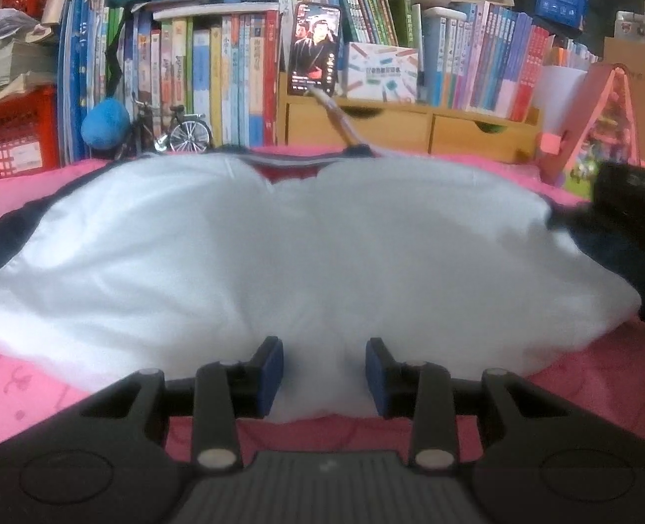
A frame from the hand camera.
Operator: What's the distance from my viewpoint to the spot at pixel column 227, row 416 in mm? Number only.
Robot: 74
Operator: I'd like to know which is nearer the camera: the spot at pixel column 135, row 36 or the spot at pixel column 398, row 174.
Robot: spot at pixel column 398, row 174
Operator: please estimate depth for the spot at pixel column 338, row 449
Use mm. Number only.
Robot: 127
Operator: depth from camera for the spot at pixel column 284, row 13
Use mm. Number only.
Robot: 490
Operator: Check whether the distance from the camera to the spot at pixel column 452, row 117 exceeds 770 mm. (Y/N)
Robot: N
